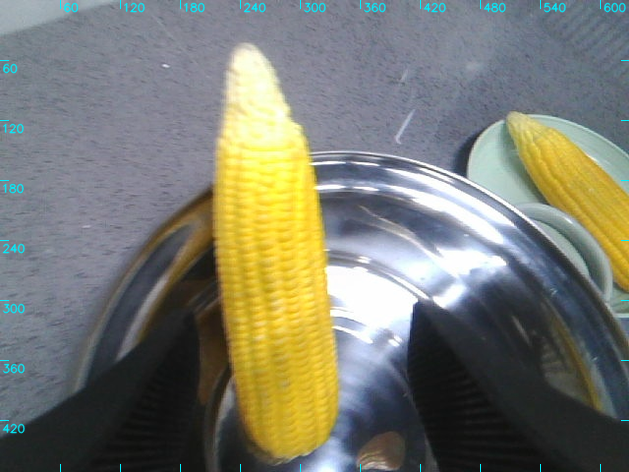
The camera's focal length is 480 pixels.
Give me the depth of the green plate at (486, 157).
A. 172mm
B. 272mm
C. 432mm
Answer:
C
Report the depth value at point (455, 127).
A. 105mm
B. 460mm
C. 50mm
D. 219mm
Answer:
B
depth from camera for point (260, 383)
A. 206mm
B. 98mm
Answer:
A
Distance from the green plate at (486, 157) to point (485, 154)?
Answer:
3mm
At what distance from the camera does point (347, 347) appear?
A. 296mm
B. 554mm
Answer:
A
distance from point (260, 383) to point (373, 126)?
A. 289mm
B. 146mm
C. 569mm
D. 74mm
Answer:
A
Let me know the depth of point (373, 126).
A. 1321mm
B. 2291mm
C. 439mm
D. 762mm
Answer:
C
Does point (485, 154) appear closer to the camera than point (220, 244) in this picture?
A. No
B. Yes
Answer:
A
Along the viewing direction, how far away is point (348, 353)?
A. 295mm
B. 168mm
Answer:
A
